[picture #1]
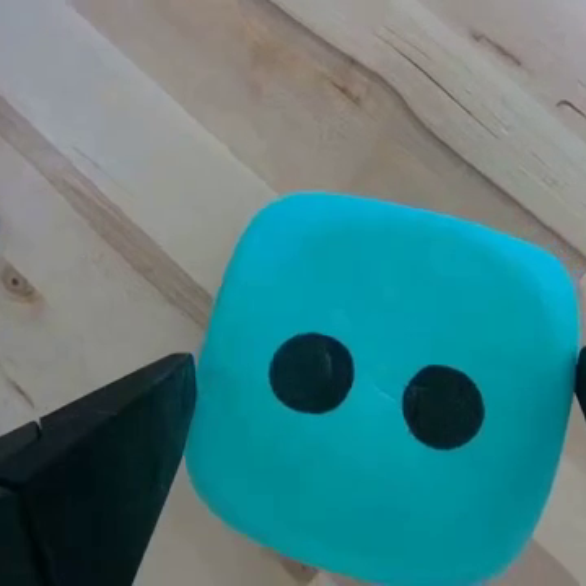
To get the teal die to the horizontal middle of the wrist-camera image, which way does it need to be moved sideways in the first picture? left
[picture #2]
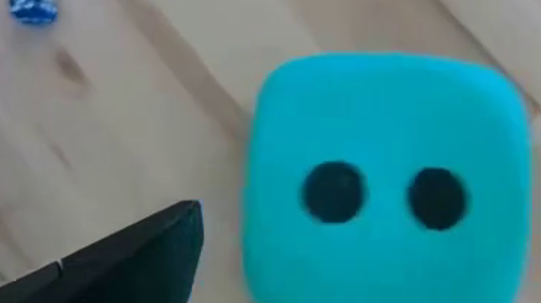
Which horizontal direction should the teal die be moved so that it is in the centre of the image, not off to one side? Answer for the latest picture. left
